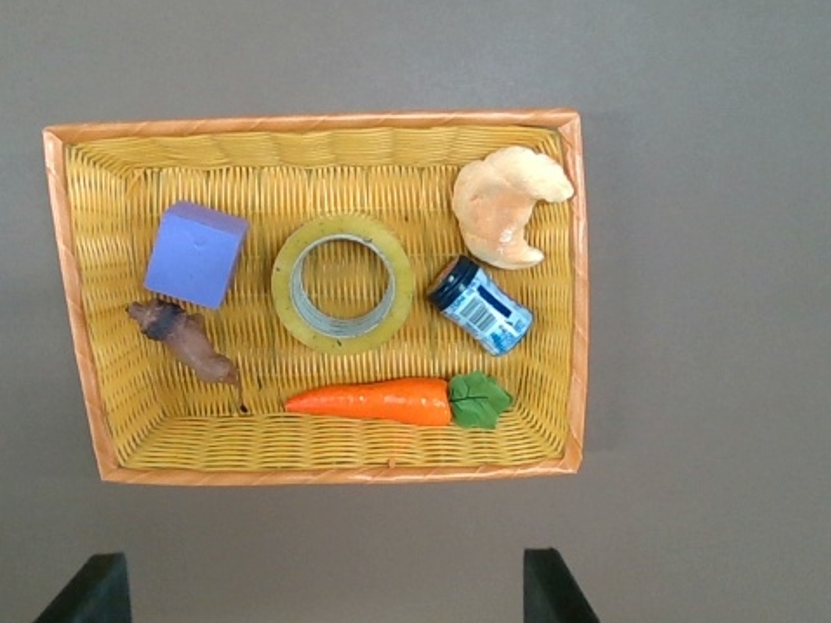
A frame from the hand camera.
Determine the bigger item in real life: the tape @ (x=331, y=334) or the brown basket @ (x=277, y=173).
brown basket
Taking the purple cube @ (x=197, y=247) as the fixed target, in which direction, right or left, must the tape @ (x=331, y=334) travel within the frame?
left
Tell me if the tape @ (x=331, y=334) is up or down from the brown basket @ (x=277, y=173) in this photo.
down
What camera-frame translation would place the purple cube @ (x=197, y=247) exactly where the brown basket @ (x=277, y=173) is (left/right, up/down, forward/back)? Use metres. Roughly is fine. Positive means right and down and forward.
(0.05, -0.07, 0.05)
